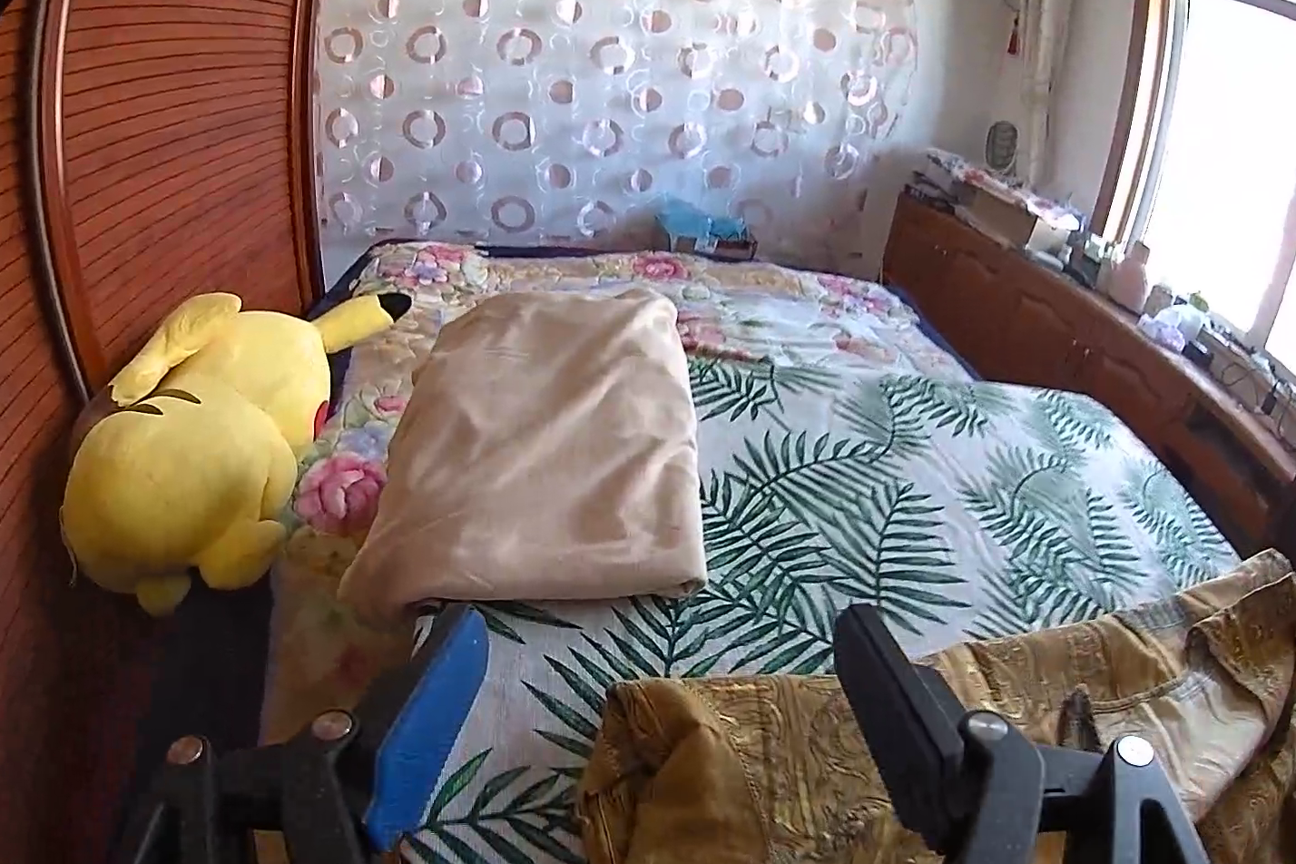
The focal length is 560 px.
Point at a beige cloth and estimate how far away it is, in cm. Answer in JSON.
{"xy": [544, 455], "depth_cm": 26.6}
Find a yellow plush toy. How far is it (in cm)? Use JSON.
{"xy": [181, 479], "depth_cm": 32.3}
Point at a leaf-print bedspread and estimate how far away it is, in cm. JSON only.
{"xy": [857, 466], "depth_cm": 33.6}
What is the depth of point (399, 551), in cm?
22.5
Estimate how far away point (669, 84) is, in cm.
161.7
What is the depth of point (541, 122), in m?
1.614
